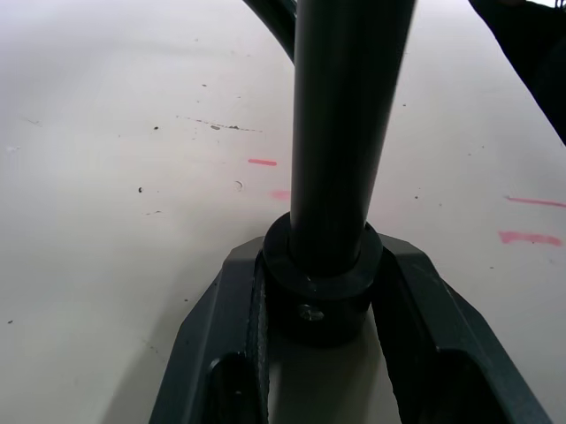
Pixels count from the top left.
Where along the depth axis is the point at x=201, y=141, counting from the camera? 14 cm
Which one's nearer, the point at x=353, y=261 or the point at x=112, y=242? the point at x=353, y=261
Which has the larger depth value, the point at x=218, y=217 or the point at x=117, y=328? the point at x=218, y=217
